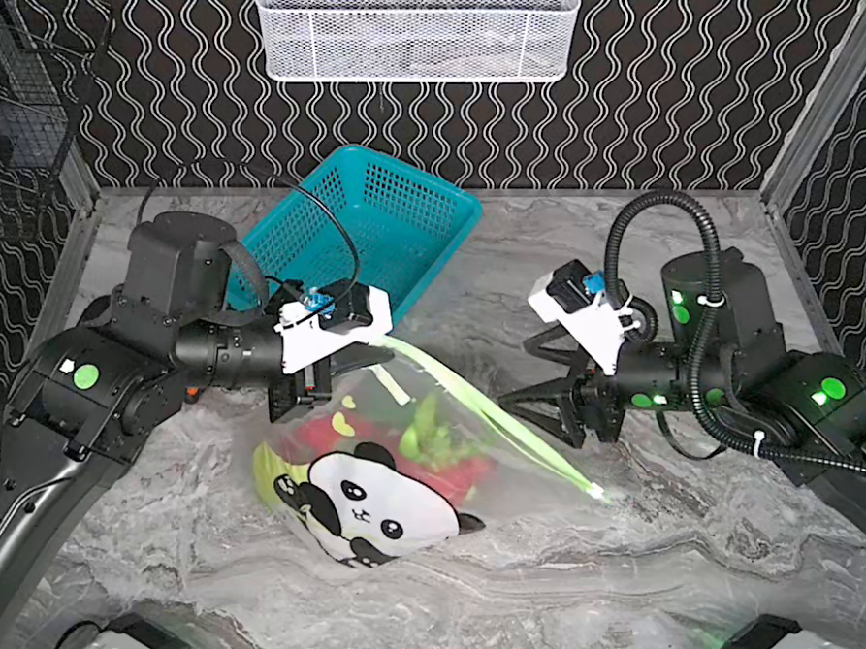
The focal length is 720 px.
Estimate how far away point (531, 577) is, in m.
0.845
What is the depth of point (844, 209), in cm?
108.5
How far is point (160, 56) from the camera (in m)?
1.075
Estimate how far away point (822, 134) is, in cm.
113.2
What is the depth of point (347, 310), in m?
0.483
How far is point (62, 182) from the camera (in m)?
1.223
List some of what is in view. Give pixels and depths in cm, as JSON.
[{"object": "white wire mesh basket", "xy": [419, 19], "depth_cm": 104.3}]
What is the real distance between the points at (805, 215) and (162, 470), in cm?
107.4
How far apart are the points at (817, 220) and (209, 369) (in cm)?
103.5
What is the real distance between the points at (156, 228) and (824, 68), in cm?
103.8
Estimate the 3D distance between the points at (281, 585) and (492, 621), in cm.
24.4
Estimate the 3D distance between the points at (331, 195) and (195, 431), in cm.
41.8
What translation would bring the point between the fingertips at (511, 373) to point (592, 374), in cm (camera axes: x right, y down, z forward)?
5.1, -1.2, -8.6
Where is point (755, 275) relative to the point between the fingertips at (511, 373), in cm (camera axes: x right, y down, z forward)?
14.6, -9.3, -16.5
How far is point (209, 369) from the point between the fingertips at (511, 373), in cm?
28.9
